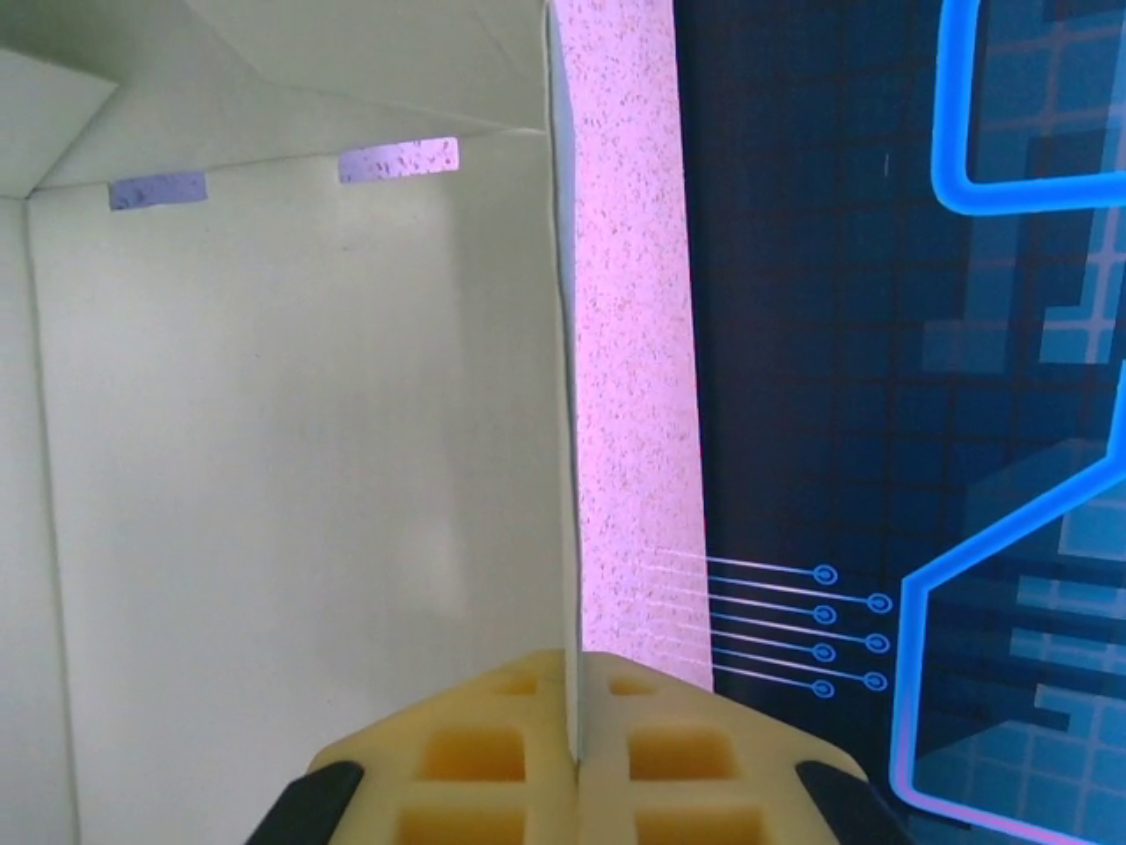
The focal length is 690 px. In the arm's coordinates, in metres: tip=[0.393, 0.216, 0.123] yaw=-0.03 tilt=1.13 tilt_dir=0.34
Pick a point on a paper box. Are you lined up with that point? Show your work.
Paper box: pixel (252, 342)
Where the gripper would land if it went straight down: (104, 569)
Offset right in the picture: about 0.001 m
Offset up in the picture: about 0.046 m
Picture right, in the arm's axes = (cos(yaw), sin(yaw)) = (cos(-0.03), sin(-0.03)) = (1.000, -0.030)
Picture up, in the arm's axes = (-sin(yaw), cos(yaw)) = (0.030, 1.000)
Move = offset right * picture right + offset up * picture up = 0.001 * (1.000, -0.030) + 0.046 * (0.030, 1.000) = (0.002, 0.046) m
New position = tip + move = (0.393, 0.216) + (0.002, 0.046) = (0.395, 0.262) m
Length of the move = sqrt(0.002^2 + 0.046^2) = 0.046 m
Lined up (within 0.02 m)? 0.046 >= 0.02, so no
